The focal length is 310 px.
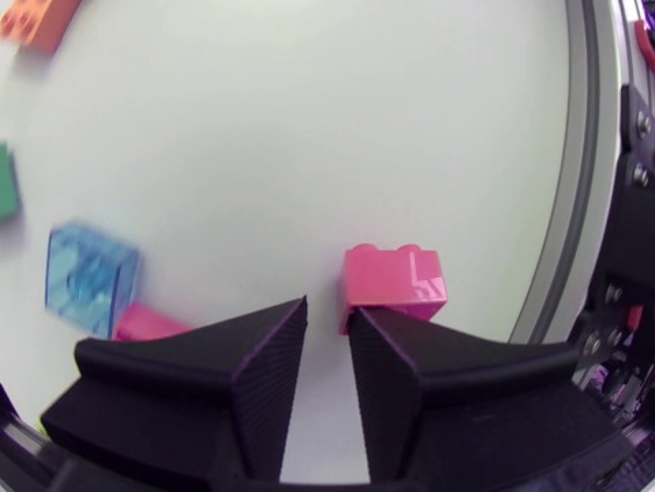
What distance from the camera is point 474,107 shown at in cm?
11.4

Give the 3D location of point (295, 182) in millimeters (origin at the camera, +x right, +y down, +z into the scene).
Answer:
(-11, -22, 108)

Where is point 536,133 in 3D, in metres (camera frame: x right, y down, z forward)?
(0.108, -0.055, 0.125)

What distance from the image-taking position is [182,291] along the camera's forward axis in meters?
0.11

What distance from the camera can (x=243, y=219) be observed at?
10.8cm

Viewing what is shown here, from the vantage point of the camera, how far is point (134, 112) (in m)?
0.09

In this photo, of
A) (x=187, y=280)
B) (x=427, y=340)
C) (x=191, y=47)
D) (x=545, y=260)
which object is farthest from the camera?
(x=545, y=260)

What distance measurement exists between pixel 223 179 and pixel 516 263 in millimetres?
145

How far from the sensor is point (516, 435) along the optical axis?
0.04 metres

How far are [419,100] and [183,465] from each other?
0.424 feet

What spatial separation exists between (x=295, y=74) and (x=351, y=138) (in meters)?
0.03

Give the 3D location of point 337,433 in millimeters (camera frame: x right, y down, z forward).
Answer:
(6, 103, 148)

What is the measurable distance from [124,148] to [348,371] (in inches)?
5.21

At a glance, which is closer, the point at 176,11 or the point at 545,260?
the point at 176,11

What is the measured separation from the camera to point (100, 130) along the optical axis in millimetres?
87

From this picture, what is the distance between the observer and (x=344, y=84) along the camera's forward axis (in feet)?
0.33

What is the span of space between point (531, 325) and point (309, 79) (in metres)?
0.17

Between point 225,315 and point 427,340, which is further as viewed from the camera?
point 225,315

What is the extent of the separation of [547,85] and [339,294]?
0.505 ft

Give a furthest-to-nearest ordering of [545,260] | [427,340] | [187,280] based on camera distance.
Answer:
[545,260] > [187,280] > [427,340]

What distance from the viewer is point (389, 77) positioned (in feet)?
0.34

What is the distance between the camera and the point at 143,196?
9.8cm

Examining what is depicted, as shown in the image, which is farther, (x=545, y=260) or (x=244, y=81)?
(x=545, y=260)
